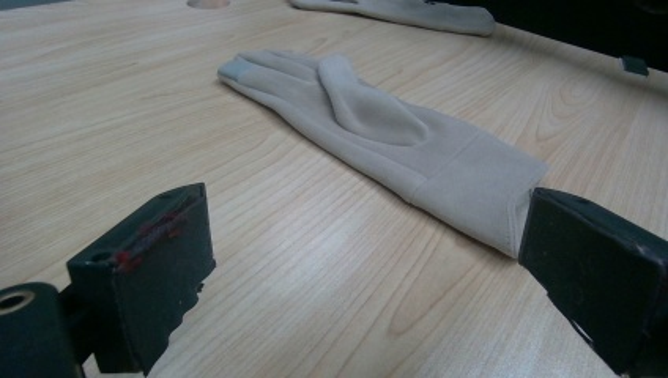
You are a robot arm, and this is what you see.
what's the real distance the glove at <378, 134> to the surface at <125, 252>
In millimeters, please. 182
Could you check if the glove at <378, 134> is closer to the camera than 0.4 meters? yes
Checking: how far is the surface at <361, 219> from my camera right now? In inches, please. 6.8
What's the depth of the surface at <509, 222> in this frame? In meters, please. 0.170
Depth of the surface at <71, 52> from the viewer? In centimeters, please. 28.5
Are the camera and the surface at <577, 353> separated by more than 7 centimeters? yes
